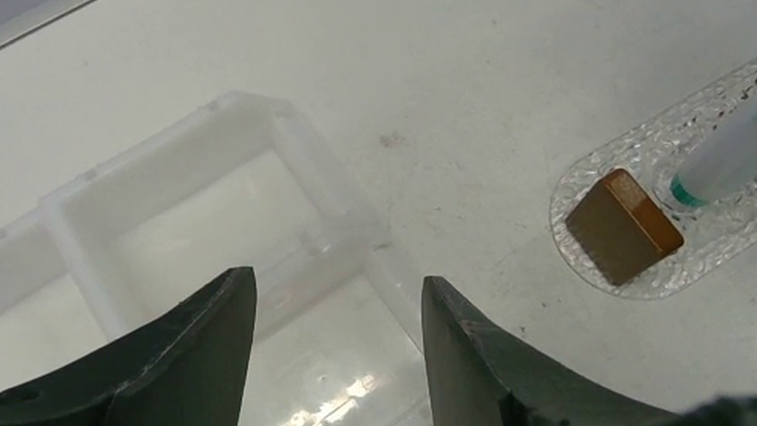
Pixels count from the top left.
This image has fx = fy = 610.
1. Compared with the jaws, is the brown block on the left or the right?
right
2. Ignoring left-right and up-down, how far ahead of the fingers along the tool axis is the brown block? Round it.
15 cm
